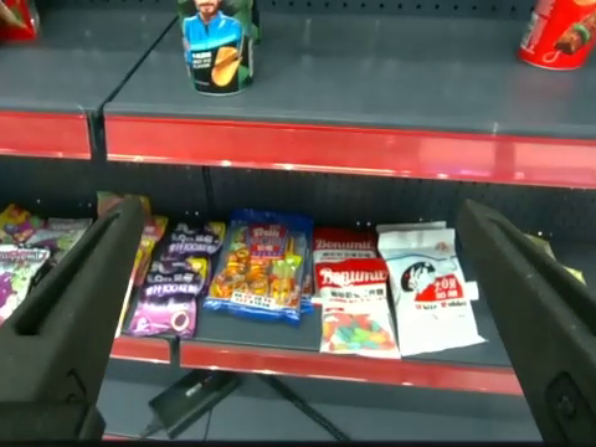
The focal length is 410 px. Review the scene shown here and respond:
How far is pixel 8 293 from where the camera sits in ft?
2.20

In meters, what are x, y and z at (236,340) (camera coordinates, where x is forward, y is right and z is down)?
(0.642, -0.099, 0.189)

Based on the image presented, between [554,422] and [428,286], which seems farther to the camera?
[428,286]

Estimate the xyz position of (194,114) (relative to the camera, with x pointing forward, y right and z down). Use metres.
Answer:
(0.360, -0.093, -0.096)

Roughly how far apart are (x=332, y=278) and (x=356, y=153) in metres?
0.37

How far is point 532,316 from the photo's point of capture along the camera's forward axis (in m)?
0.09

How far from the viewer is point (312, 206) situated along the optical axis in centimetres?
81.2

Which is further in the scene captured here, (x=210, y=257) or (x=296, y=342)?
(x=210, y=257)

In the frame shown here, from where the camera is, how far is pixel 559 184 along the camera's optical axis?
14.22 inches

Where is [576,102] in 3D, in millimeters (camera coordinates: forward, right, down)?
(392, 256, -111)

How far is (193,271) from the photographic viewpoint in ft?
2.36

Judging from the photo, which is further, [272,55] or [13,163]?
[13,163]

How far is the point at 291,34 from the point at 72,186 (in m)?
0.58

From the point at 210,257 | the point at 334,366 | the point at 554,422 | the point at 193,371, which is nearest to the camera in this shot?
the point at 554,422

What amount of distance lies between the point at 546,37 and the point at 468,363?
461 millimetres

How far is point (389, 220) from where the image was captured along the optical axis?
82.7 centimetres

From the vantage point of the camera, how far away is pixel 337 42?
1.629 feet

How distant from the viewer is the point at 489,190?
77.4 centimetres

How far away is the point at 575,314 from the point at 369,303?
597mm

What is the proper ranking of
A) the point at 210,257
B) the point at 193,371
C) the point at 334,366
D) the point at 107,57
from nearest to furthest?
1. the point at 107,57
2. the point at 334,366
3. the point at 210,257
4. the point at 193,371

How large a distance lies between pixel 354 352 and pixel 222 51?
478 mm

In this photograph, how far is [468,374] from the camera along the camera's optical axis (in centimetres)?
64.8

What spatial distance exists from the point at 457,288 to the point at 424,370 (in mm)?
148
